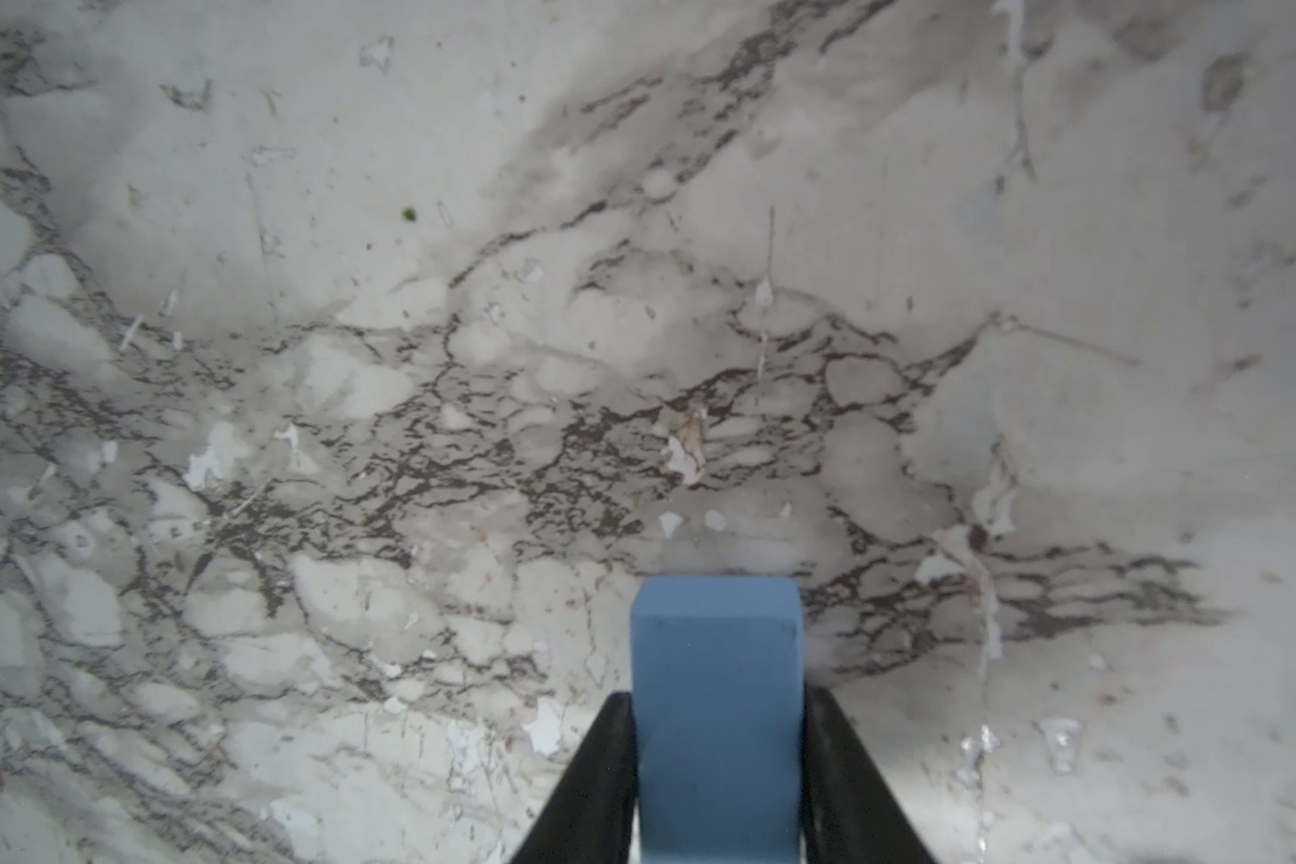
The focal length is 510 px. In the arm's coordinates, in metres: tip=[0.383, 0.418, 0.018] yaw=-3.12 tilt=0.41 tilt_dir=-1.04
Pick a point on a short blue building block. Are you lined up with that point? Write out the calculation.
Short blue building block: at (716, 651)
Going straight down, the gripper lands at: (708, 724)
Offset right in the image ~ 0.003 m
Offset up in the image ~ 0.019 m
Image right, in the arm's axes = (cos(yaw), sin(yaw)) = (cos(-3.12), sin(-3.12)) = (-1.000, -0.022)
Image up, in the arm's axes = (-sin(yaw), cos(yaw)) = (0.022, -1.000)
Move = offset right * image right + offset up * image up = 0.003 * (-1.000, -0.022) + 0.019 * (0.022, -1.000) = (-0.003, -0.019) m
New position = tip + move = (0.383, 0.418) + (-0.003, -0.019) = (0.380, 0.399) m
Distance to move = sqrt((-0.003)**2 + (-0.019)**2) = 0.019 m
Lined up (within 0.02 m)? 0.019 < 0.02, so yes
